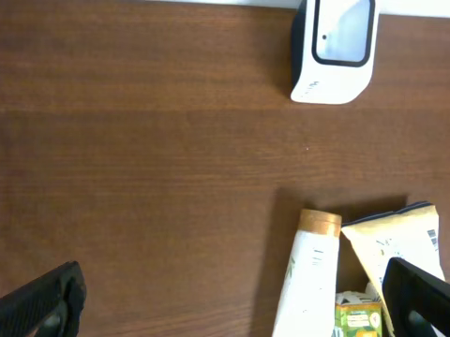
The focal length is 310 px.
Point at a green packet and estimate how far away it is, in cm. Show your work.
Pixel: (357, 307)
Edges: (335, 314), (381, 314)
Size in pixels = 381 - 335 = 46 px
Physical size ≈ 5.3 cm
Depth = focal length * physical size / size in pixels = 310 * 5.3 / 46 = 35.7 cm
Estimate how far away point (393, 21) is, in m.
0.456
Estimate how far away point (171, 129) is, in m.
0.375
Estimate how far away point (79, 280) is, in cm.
9.5
